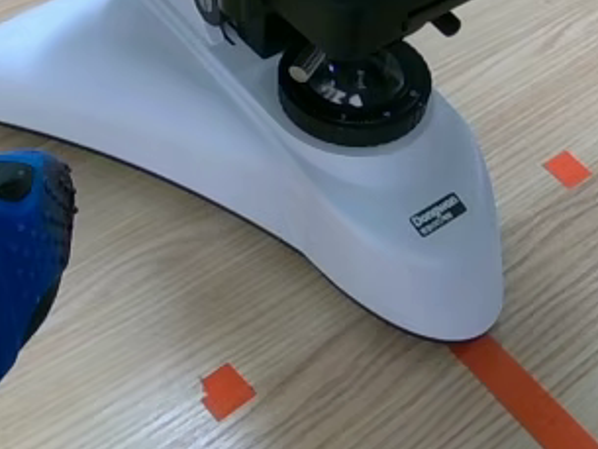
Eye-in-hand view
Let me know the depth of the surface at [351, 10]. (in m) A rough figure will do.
approx. 0.20 m
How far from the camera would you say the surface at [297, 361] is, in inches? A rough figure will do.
approx. 13 in
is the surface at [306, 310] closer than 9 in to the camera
no
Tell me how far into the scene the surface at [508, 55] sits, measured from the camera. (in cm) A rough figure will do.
approx. 46 cm
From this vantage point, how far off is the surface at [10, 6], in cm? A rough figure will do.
approx. 48 cm
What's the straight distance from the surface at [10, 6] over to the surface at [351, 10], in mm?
approx. 350 mm
